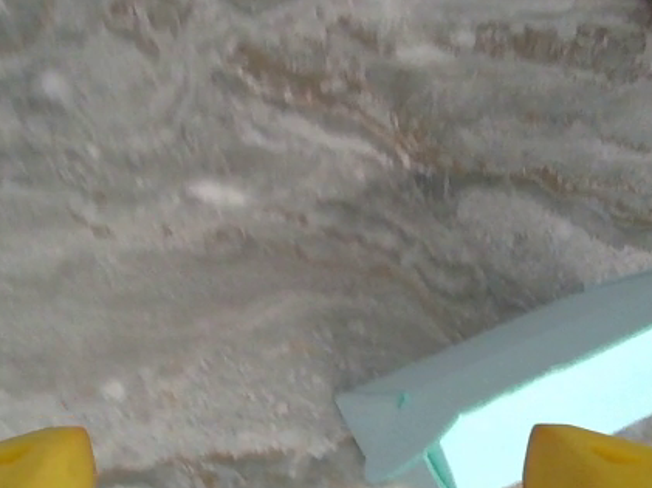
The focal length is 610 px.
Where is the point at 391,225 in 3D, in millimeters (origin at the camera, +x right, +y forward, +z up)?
(36, 343, 10)

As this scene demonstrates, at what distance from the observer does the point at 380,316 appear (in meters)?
0.33

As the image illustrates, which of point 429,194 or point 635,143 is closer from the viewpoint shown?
point 429,194

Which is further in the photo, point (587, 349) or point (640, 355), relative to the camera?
point (640, 355)

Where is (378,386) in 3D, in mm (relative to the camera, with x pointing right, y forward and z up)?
(24, 284, -66)

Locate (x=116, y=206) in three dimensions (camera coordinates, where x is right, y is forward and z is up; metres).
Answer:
(-0.111, 0.318, 0.020)

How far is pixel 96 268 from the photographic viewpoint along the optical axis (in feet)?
1.01

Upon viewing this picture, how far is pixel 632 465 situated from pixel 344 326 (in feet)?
0.81

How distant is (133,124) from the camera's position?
1.092ft

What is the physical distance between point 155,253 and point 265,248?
58mm

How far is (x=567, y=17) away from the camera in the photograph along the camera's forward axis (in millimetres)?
406

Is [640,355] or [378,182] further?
[378,182]

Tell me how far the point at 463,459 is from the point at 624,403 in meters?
0.07

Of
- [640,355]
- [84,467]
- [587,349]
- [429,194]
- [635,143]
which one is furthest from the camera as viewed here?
[635,143]

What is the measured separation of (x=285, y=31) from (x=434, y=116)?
10.4 cm

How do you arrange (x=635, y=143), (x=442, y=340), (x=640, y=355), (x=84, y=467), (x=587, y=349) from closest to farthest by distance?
(x=84, y=467) < (x=587, y=349) < (x=640, y=355) < (x=442, y=340) < (x=635, y=143)

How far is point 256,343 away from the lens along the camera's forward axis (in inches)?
12.26

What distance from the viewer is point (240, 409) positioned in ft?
0.99

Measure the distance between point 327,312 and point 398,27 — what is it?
187 millimetres

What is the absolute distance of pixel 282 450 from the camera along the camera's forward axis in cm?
29.9

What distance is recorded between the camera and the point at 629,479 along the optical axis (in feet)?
0.24

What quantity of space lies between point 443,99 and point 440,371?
7.50 inches

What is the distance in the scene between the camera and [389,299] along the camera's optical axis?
13.00 inches
